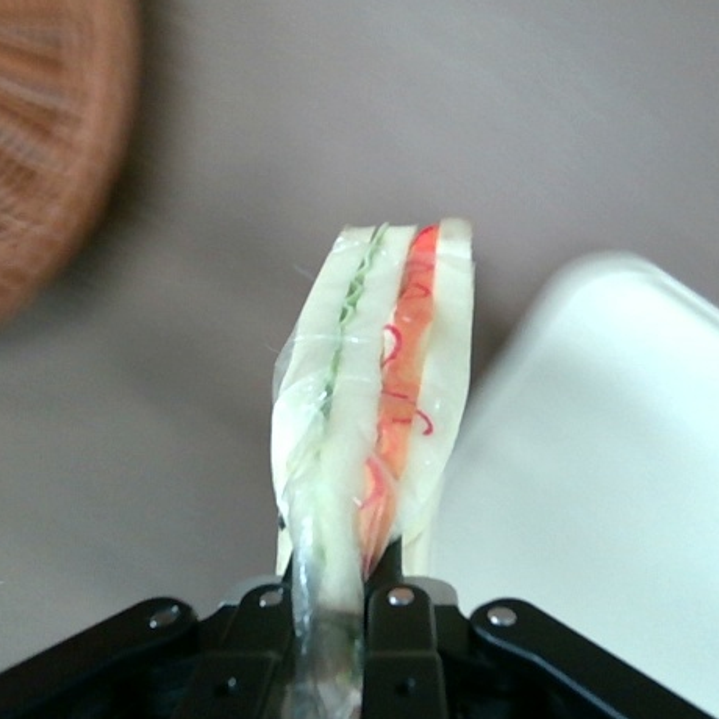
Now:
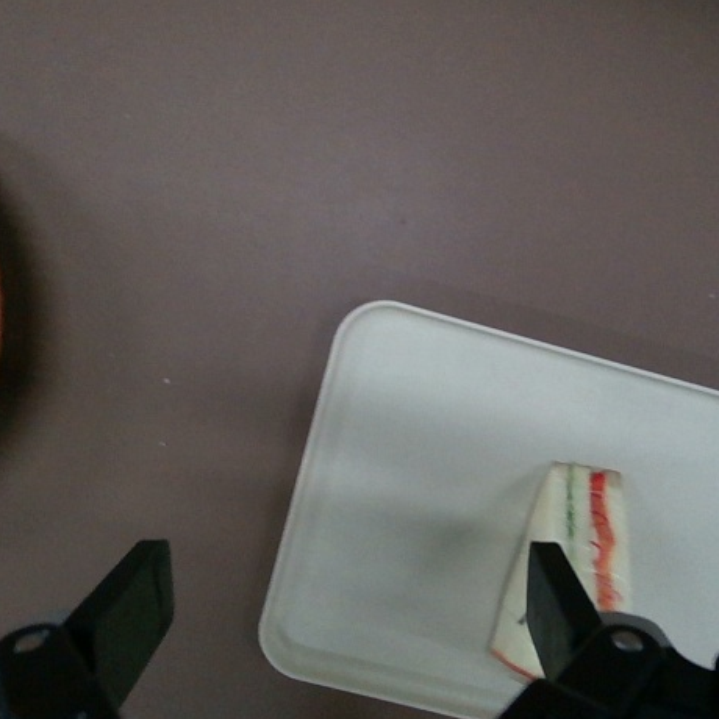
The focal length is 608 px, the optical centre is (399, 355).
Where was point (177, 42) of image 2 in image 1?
out of view
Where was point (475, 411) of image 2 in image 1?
[700, 451]
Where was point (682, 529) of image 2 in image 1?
out of view
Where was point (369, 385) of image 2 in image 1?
[577, 373]
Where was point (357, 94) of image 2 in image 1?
out of view
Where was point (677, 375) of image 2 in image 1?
out of view
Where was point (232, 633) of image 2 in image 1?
hidden
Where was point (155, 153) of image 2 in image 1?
out of view
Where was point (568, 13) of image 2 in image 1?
out of view
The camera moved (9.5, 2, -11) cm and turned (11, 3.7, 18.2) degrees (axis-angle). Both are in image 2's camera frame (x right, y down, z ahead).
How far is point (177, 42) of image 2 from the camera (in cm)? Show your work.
Match in image 1: out of view, so can't triangulate
Estimated depth ≈ 38.6 cm
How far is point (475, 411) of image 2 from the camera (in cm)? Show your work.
Match in image 1: (700, 451)
Lens distortion: small
Without the rotation = (700, 451) rotated by (-11, -3.7, -18.2) degrees = (695, 473)
Parallax in x = 695 − 475 = 220 px
Pixels from centre = 695 − 399 = 296 px
Depth = (focal length × move right − pixels from centre × move ahead) ÷ parallax = (608 × 9.5 − 296 × (-11)) ÷ 220 = (5776 − (-3256)) ÷ 220 = 9032 ÷ 220 = 41.1 cm
